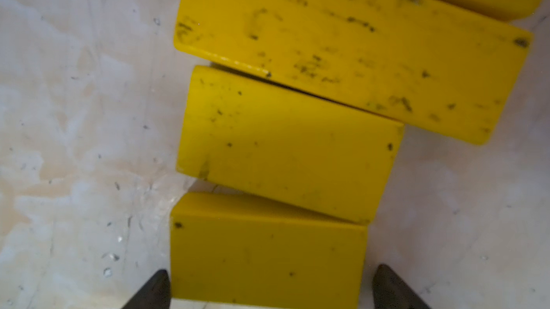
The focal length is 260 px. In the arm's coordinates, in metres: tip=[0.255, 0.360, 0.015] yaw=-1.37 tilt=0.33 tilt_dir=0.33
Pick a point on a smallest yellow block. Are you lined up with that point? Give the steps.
Smallest yellow block: at (267, 256)
Spot straight below the gripper: (268, 288)
Offset right in the image ~ 0.000 m
Offset up in the image ~ 0.018 m
Image right, in the arm's axes = (cos(yaw), sin(yaw)) = (cos(-1.37), sin(-1.37)) = (0.199, -0.980)
Image up, in the arm's axes = (-sin(yaw), cos(yaw)) = (0.980, 0.199)
Move = offset right * image right + offset up * image up = 0.000 * (0.199, -0.980) + 0.018 * (0.980, 0.199) = (0.018, 0.004) m
Target = tip + move = (0.255, 0.360) + (0.018, 0.004) = (0.273, 0.364) m
Length of the move = sqrt(0.018**2 + 0.004**2) = 0.018 m
Lined up (within 0.02 m)? 0.018 < 0.02, so yes
